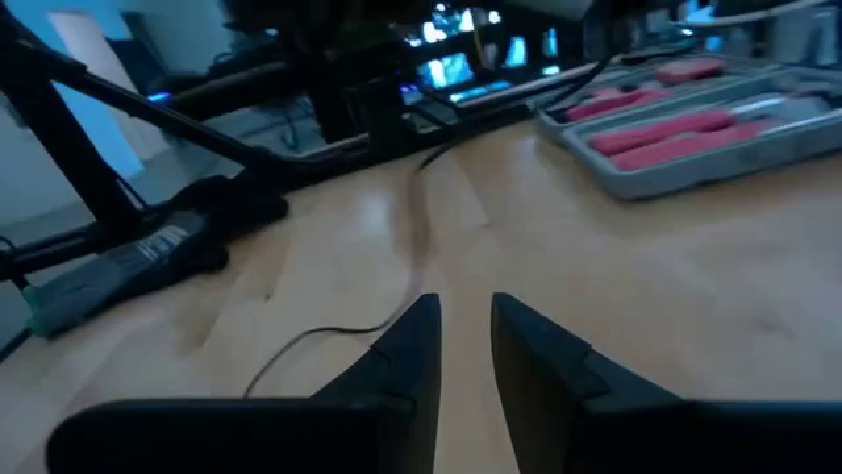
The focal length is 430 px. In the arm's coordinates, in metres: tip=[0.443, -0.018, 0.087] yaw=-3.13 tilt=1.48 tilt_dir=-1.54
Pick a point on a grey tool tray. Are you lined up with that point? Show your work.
Grey tool tray: pixel (791, 145)
Spot straight below the gripper: below the image
Offset right in the image ≈ 0.218 m
Offset up in the image ≈ 0.182 m
Image right, in the arm's axes = (cos(yaw), sin(yaw)) = (cos(-3.13), sin(-3.13)) = (-1.000, -0.012)
Image up, in the arm's axes = (-sin(yaw), cos(yaw)) = (0.012, -1.000)
Move = offset right * image right + offset up * image up = 0.218 * (-1.000, -0.012) + 0.182 * (0.012, -1.000) = (-0.216, -0.185) m
Target = tip + move = (0.443, -0.018) + (-0.216, -0.185) = (0.227, -0.203) m
Length of the move = sqrt((-0.216)^2 + (-0.185)^2) = 0.284 m
Lined up (within 0.02 m)? 0.284 >= 0.02, so no
